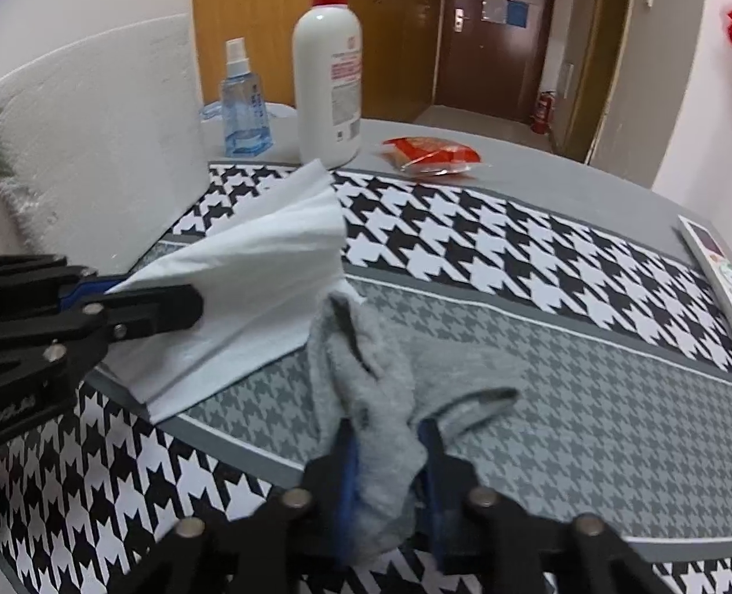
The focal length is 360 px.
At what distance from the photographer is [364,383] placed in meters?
0.115

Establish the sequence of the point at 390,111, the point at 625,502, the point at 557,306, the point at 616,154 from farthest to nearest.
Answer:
the point at 390,111, the point at 616,154, the point at 557,306, the point at 625,502

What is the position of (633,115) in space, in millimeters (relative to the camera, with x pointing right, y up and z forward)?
(1082, 812, 1026)

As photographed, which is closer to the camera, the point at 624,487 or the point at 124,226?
the point at 624,487

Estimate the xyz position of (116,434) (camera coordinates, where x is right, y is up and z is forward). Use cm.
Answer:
(-11.5, -5.7, 12.3)

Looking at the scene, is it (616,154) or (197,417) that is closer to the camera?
(197,417)

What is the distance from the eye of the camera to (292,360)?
0.152 metres

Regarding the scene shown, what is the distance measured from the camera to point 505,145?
14.10 inches

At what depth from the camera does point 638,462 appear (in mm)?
108

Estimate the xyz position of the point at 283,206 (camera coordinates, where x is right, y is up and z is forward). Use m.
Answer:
(-0.033, 0.036, 0.136)

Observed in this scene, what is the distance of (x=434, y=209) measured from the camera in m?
0.244

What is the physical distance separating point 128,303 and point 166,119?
0.167 meters

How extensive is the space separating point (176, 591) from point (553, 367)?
16.4 cm

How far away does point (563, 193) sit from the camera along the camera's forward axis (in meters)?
0.280

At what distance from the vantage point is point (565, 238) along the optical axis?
225 millimetres

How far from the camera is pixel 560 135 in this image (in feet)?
7.624

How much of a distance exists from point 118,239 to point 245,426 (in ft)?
0.511

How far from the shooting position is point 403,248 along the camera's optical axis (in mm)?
210

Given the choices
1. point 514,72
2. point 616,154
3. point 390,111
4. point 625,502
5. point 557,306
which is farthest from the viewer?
point 514,72

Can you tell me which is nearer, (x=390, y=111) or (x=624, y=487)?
(x=624, y=487)

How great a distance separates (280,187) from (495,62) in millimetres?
3716

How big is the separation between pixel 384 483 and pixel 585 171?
39.8 centimetres

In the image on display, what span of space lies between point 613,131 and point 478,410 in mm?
1809
